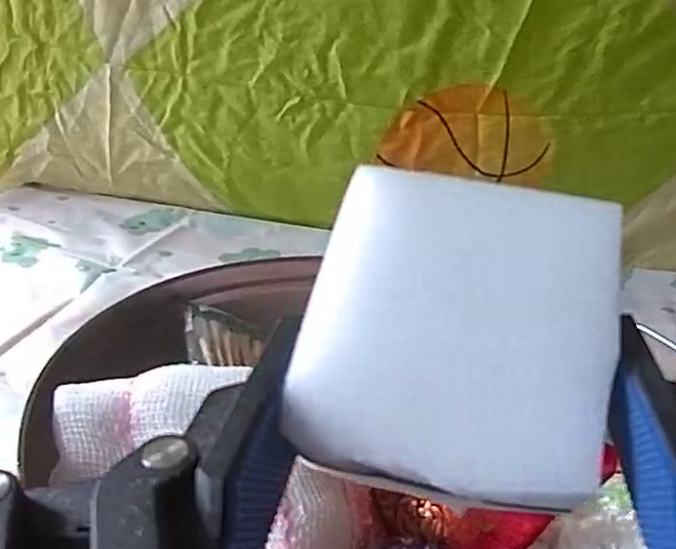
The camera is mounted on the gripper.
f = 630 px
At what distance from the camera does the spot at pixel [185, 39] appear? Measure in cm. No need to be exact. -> 49 centimetres.
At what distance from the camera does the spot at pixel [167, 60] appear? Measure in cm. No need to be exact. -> 50 centimetres.
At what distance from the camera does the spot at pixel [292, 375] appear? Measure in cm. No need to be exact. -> 10 centimetres.
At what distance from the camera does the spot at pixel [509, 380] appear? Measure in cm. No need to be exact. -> 10 centimetres.
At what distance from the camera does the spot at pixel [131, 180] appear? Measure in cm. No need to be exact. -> 57 centimetres.
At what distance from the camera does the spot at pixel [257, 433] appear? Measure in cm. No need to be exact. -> 9 centimetres.
